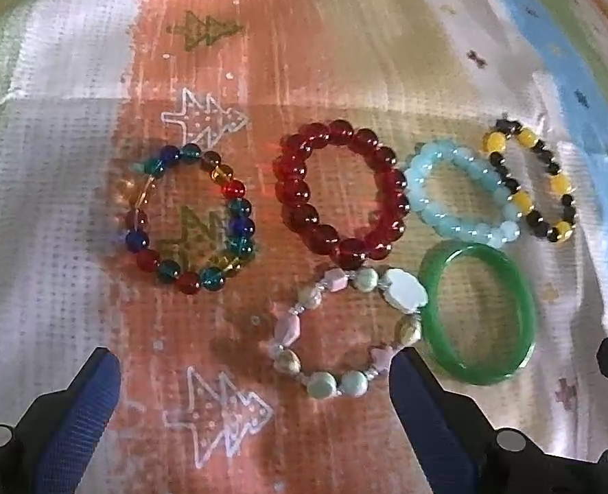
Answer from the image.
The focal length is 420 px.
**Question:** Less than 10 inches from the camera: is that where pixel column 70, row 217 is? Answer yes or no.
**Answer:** yes

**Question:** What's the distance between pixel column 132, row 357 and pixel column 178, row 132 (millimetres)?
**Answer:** That's roughly 106 millimetres.

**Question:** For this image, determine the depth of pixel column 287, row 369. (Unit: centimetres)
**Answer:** It's roughly 16.0 centimetres from the lens.

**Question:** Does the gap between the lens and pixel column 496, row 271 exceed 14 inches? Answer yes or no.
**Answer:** no

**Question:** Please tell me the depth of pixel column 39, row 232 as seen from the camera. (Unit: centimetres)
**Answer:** Around 15.0 centimetres.

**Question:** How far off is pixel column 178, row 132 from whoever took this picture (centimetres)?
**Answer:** Estimated at 18.8 centimetres.

